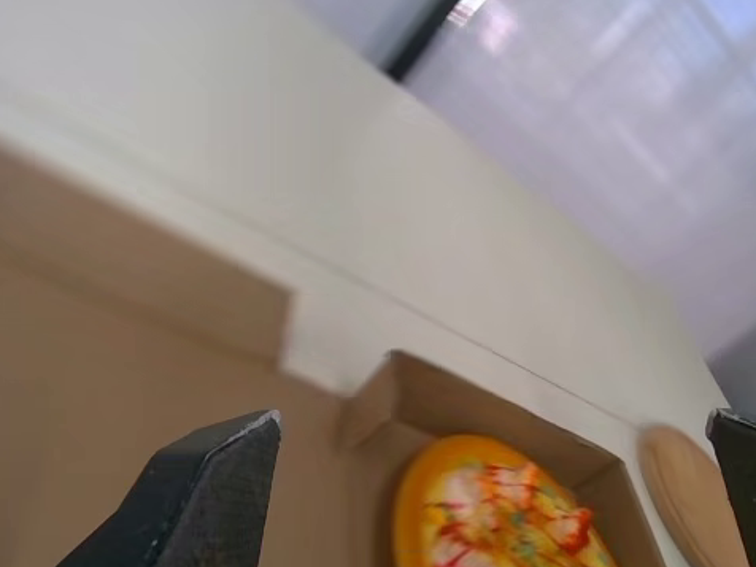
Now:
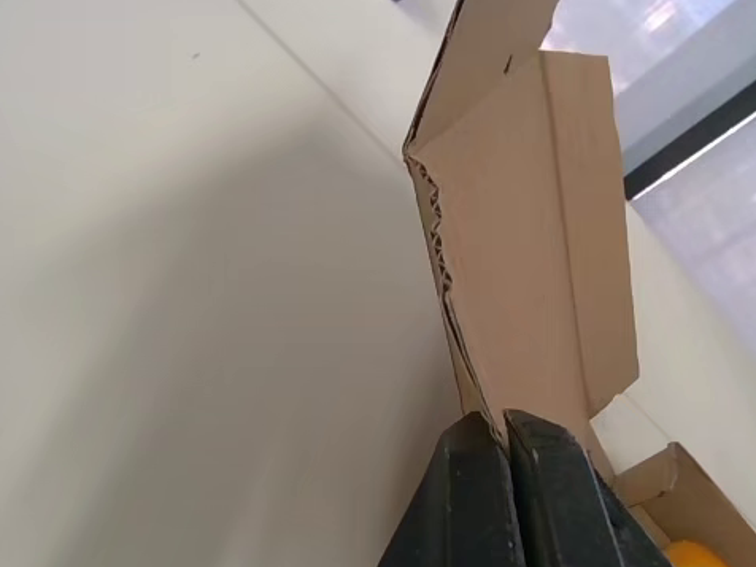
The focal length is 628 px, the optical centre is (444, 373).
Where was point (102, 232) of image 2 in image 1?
out of view
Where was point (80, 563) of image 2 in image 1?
out of view
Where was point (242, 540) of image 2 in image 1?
out of view
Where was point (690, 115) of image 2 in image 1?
out of view
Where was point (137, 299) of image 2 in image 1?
out of view
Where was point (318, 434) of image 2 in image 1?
out of view
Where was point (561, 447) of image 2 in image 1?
on the gripper
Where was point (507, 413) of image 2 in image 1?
on the gripper
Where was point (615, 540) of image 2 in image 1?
on the gripper
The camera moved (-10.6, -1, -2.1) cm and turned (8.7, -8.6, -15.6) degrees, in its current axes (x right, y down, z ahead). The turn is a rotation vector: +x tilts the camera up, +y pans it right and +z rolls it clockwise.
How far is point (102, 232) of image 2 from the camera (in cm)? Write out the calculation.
Same point in image 1: out of view, so can't triangulate
Estimated depth ≈ 16.5 cm
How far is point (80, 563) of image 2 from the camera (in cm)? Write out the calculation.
Same point in image 1: out of view, so can't triangulate
Estimated depth ≈ 12.1 cm
